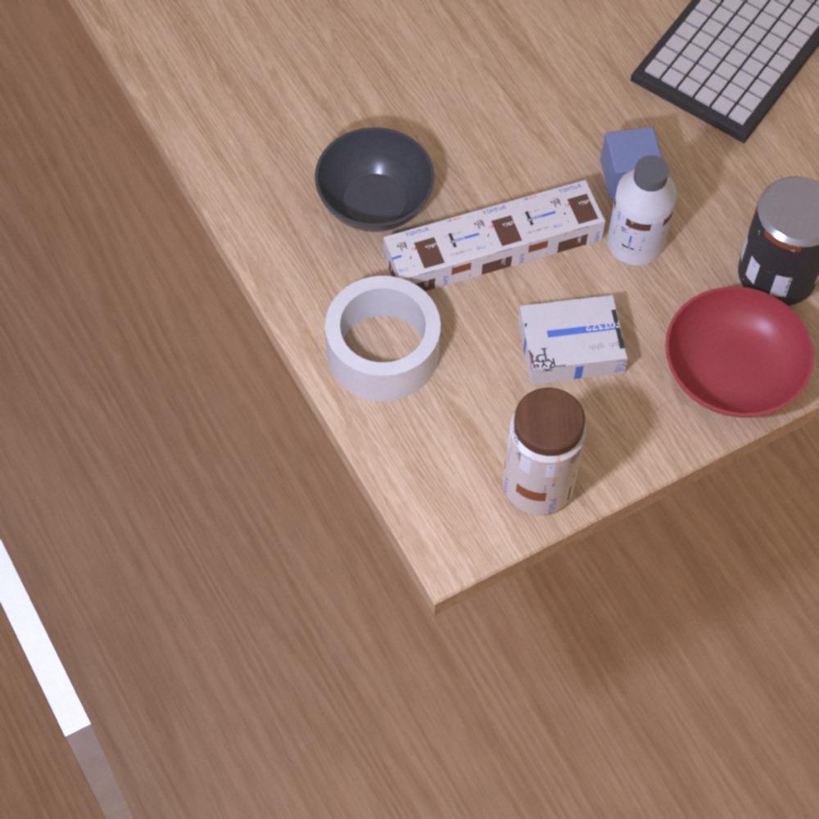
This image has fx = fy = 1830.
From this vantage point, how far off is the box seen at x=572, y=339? I'd say 1.63 m.
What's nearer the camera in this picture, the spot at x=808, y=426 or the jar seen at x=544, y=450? Looks like the jar seen at x=544, y=450.
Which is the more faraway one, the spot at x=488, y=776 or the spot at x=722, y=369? My answer is the spot at x=488, y=776.
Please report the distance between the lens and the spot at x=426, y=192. Its depth is about 1.70 m.
